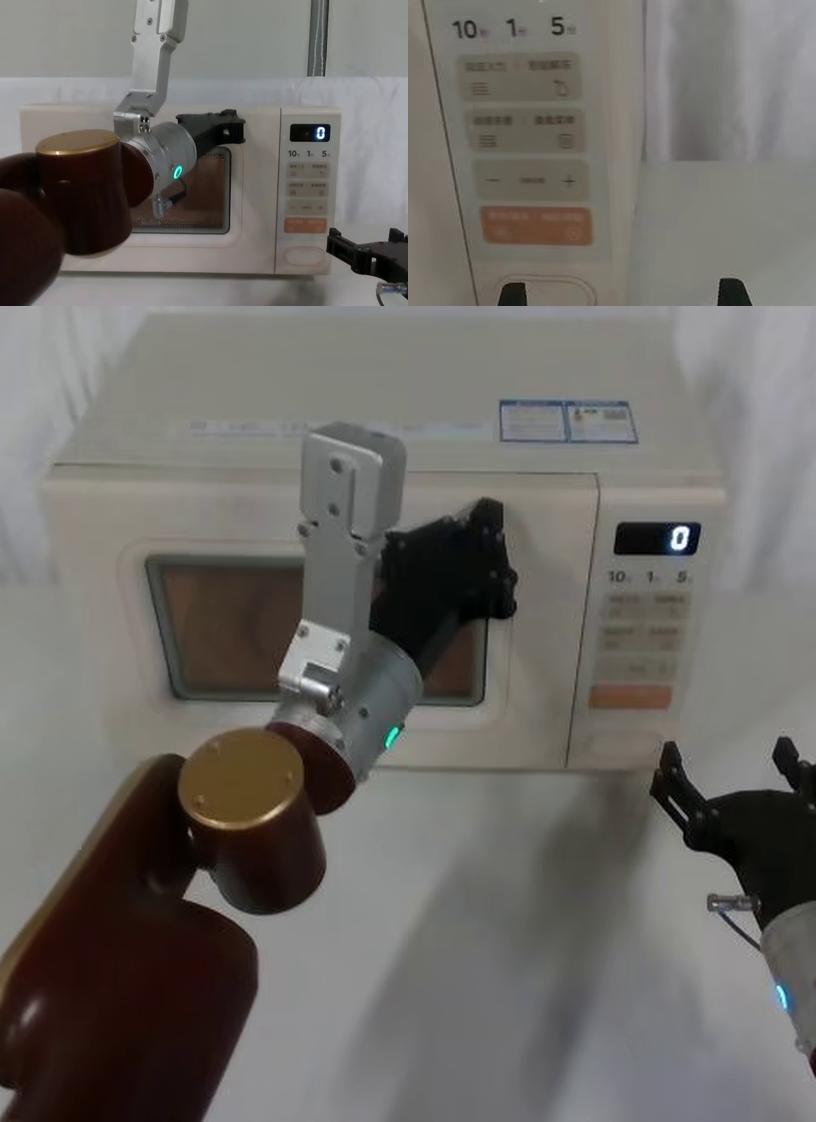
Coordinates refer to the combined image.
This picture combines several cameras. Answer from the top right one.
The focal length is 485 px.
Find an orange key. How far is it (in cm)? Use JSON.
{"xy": [536, 227], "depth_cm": 25.2}
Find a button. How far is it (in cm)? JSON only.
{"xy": [548, 296], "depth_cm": 27.0}
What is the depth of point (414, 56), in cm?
22.5
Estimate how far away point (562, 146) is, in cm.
23.4
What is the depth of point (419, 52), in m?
0.224
